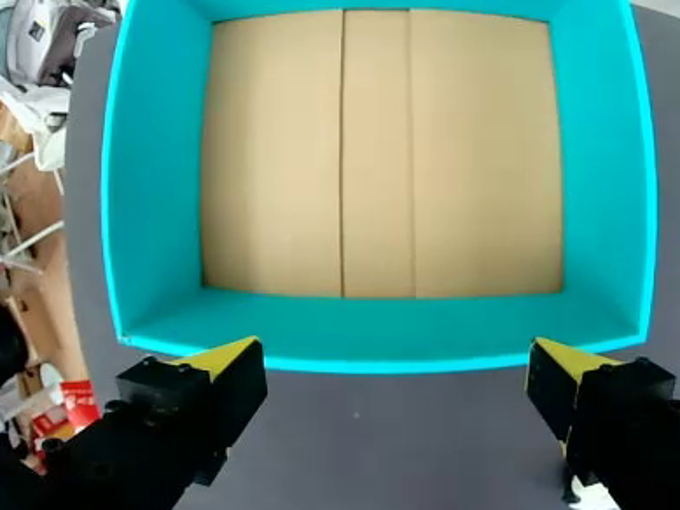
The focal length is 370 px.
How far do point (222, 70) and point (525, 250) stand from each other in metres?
0.35

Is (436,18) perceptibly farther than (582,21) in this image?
Yes

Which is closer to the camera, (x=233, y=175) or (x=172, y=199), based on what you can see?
(x=172, y=199)

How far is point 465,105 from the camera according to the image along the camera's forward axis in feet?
0.99

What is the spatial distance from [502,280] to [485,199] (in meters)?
0.08

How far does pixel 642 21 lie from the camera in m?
0.26

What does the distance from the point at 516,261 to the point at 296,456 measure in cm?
32.6

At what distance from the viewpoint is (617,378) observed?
0.207 ft

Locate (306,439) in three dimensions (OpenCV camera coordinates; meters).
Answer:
(-0.044, 0.208, 0.381)

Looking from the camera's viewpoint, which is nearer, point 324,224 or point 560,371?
point 560,371

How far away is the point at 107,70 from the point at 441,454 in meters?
0.60

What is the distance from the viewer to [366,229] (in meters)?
0.33

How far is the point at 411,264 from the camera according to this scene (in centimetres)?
33.1

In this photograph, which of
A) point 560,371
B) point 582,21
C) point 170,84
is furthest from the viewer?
point 170,84

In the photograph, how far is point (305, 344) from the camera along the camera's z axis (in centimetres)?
23.8

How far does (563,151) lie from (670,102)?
17.7cm

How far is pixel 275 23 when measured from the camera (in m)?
0.32

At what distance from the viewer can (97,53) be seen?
1.183ft

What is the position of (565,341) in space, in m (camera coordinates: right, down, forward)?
(0.140, 0.060, 0.200)

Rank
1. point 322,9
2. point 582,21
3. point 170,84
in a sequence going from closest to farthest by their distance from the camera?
point 582,21 < point 170,84 < point 322,9

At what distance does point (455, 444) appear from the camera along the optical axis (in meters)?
0.36

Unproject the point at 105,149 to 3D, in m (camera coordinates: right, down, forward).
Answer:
(-0.171, -0.067, 0.219)

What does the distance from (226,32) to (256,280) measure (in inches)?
10.15
